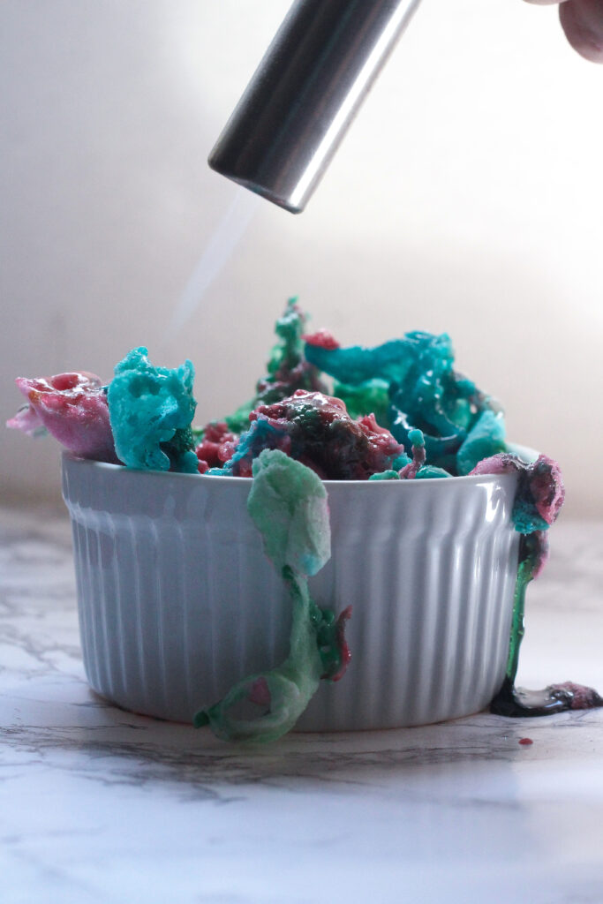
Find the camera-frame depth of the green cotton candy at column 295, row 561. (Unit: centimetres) 30.0 centimetres
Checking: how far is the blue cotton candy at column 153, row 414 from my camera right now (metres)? 0.310 metres
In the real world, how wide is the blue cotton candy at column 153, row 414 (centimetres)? 1.7 centimetres
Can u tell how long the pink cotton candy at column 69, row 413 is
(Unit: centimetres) 2.7 centimetres
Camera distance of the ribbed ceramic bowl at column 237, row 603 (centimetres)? 31.3 centimetres
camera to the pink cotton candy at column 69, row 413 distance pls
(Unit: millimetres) 329 millimetres
